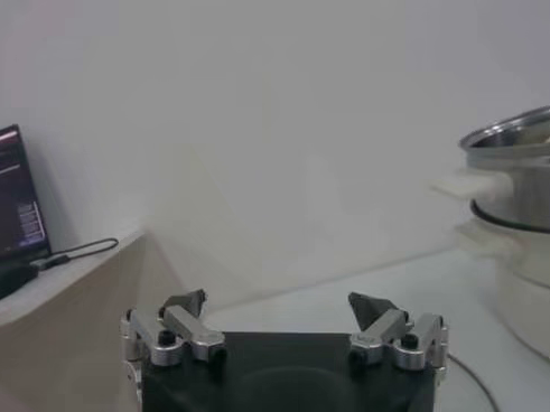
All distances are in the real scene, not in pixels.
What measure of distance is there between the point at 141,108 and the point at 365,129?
1.322 feet

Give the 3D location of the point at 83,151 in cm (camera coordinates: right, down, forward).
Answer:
(-36.6, -10.3, 68.9)

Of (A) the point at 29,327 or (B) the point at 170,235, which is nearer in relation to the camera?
(B) the point at 170,235

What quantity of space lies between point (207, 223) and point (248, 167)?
132 mm

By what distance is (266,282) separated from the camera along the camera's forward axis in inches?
27.95

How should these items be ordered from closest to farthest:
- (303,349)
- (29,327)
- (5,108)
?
(303,349), (5,108), (29,327)

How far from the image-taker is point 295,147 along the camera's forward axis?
0.66m

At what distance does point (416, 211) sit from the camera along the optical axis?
26.01 inches

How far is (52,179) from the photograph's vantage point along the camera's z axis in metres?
0.71

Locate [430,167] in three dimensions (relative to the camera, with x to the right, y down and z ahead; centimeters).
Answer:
(26.9, -6.7, 64.4)

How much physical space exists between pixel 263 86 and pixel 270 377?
1.873 feet

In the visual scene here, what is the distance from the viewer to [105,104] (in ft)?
2.19

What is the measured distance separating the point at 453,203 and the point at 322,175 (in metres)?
0.23

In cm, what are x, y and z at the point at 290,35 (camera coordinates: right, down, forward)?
(2.6, -28.7, 62.0)

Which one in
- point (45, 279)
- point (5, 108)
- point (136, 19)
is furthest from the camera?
point (5, 108)

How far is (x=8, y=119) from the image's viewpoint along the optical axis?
2.267 feet

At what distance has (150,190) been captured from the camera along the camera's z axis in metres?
0.69

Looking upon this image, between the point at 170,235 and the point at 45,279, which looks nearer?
the point at 45,279

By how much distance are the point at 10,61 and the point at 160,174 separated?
13.85 inches

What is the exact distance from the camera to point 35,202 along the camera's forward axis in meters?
0.68

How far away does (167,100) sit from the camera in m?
0.66

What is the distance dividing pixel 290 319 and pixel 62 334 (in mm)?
515

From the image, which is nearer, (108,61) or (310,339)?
(310,339)
